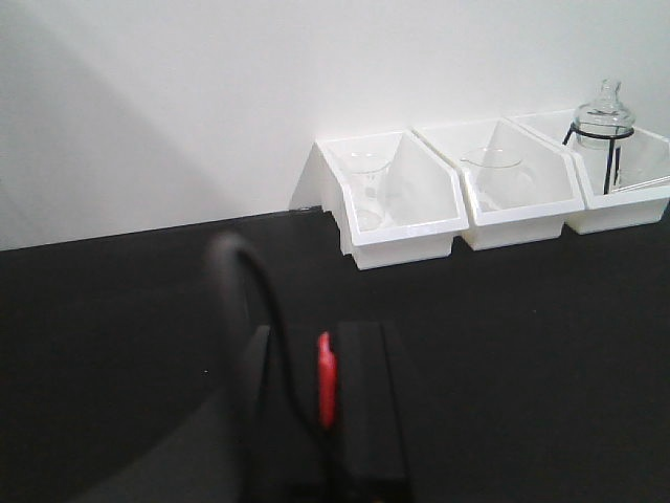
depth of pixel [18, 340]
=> 599 mm
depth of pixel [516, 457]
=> 428 mm
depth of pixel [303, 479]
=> 74 mm
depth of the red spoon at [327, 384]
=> 95 mm
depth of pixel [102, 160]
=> 749 mm
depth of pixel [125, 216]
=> 794 mm
